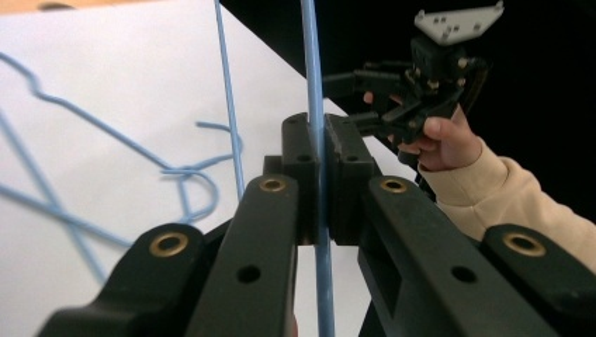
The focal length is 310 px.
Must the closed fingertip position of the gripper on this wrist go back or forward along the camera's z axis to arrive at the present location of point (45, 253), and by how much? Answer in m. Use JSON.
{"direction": "forward", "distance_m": 0.113}

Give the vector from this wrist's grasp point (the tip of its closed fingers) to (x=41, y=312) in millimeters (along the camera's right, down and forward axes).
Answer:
(-175, 100, 94)

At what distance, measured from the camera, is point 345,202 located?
0.087 meters

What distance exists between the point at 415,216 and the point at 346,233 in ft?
0.095

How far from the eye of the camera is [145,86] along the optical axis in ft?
1.173

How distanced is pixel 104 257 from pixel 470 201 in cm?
37.2

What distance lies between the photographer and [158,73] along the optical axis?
37.9 cm

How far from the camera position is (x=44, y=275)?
0.213 meters

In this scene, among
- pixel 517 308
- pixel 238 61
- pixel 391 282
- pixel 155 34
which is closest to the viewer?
pixel 517 308

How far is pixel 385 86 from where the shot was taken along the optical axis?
320mm

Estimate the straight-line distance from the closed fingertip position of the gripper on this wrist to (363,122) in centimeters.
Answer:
17.1

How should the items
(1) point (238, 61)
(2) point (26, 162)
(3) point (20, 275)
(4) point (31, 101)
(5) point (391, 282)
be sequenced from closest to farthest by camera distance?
(5) point (391, 282), (3) point (20, 275), (2) point (26, 162), (4) point (31, 101), (1) point (238, 61)

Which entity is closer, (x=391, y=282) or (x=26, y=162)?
(x=391, y=282)

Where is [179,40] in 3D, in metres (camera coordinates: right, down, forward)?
(-0.172, -0.186, 0.439)

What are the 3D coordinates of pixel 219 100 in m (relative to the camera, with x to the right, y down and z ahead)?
(-0.104, -0.091, 0.406)

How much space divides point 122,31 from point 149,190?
24.0 cm

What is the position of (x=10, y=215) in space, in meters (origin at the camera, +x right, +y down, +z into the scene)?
(-0.212, 0.035, 0.223)

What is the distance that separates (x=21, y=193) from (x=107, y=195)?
57 mm

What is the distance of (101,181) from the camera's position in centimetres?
27.0

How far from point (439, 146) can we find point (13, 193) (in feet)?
1.270

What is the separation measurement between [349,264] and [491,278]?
31.7 centimetres

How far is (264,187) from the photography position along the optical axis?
7.8cm

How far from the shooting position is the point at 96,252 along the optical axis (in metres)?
0.236

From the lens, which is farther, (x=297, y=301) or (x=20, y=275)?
(x=297, y=301)

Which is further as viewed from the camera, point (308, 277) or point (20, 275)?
point (308, 277)

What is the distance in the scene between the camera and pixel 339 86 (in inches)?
12.82

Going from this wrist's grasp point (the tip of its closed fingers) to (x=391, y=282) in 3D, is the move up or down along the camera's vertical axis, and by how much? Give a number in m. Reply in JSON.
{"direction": "down", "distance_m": 0.032}
